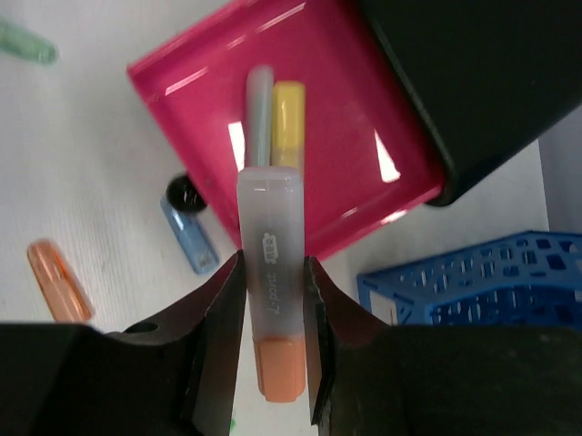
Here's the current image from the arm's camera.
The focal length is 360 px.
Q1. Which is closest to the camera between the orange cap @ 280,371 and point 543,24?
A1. the orange cap @ 280,371

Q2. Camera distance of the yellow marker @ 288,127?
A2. approximately 0.243 metres

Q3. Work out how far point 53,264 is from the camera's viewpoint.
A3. approximately 0.316 metres

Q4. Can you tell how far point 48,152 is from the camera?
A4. approximately 0.321 metres

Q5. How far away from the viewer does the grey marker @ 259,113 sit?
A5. approximately 0.240 metres

